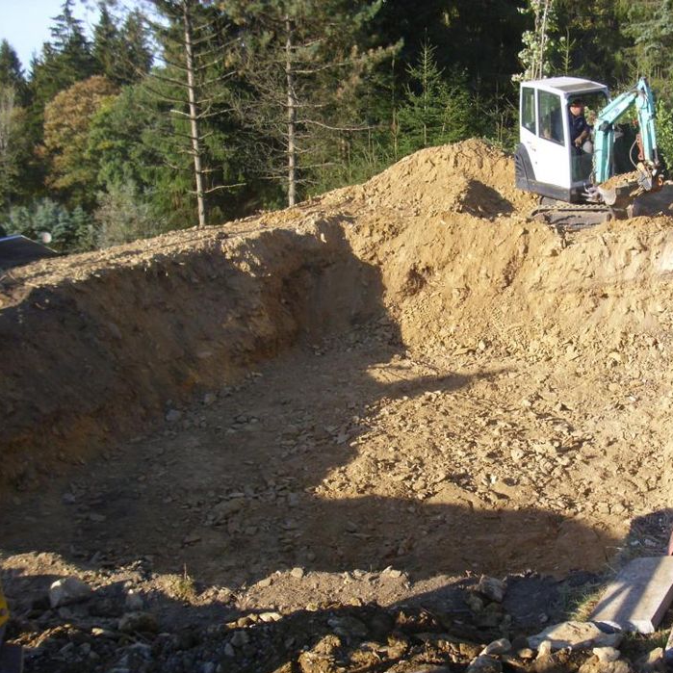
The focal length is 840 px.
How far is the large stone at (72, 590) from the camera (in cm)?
571.5
